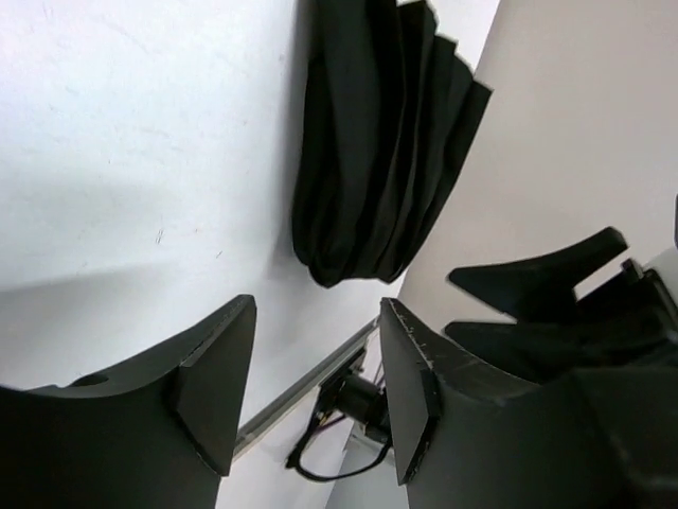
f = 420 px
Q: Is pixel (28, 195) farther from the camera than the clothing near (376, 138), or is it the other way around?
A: clothing near (376, 138)
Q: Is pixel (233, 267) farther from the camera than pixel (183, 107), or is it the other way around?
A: pixel (233, 267)
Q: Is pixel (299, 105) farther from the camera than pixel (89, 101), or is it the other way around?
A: pixel (299, 105)
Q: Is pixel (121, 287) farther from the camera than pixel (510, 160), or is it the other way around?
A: pixel (510, 160)
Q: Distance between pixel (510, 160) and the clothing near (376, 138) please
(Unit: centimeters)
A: 54.1
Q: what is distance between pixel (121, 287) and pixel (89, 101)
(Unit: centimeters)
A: 8.4
